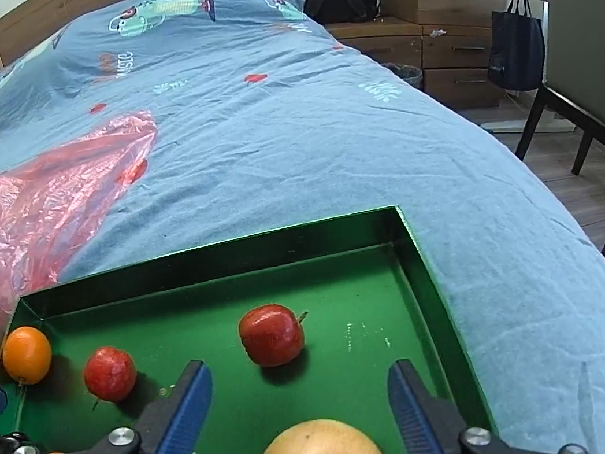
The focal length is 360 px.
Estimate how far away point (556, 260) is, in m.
0.20
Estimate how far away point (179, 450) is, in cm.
8.3
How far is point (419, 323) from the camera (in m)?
0.19
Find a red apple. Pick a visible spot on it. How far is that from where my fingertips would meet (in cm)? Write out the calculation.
Where the fingertips would meet: at (302, 372), depth ≈ 12.9 cm
Red apple: at (271, 336), depth ≈ 17.8 cm
Forward = object depth − fingertip depth = 17.8 − 12.9 = 4.9 cm
Right of the fingertips ≈ -1.5 cm
Down from the fingertips ≈ -0.5 cm
Total distance = √(forward² + right² + down²) = √(4.9² + (-1.5)² + (-0.5)²) = 5.1 cm
